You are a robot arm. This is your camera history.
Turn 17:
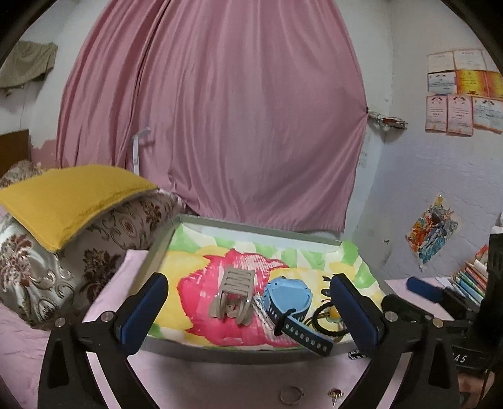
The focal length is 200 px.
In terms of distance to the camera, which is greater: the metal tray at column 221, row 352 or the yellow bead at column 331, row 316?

the yellow bead

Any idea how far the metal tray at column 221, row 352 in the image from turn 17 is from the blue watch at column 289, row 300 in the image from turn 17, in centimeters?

9.0 cm

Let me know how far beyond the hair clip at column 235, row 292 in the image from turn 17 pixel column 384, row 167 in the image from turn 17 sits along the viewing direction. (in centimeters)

108.6 cm

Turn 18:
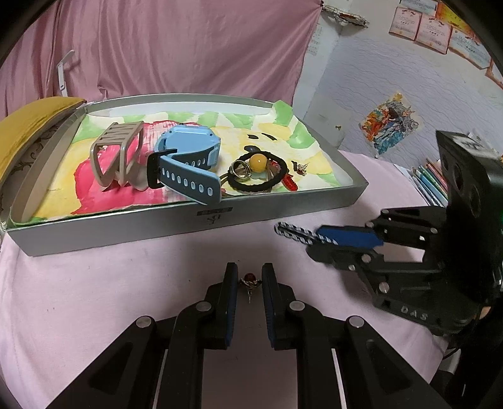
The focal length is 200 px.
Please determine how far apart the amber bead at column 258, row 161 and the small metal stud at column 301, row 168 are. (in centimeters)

8.0 cm

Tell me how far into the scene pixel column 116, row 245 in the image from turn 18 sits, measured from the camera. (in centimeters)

11.1 cm

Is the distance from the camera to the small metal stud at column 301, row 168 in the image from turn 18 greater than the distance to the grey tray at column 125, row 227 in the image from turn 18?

yep

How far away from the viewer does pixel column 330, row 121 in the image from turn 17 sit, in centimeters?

115.5 cm

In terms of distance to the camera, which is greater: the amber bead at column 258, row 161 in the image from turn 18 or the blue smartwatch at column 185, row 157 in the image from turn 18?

the amber bead

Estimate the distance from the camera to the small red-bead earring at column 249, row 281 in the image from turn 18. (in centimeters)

12.1 cm

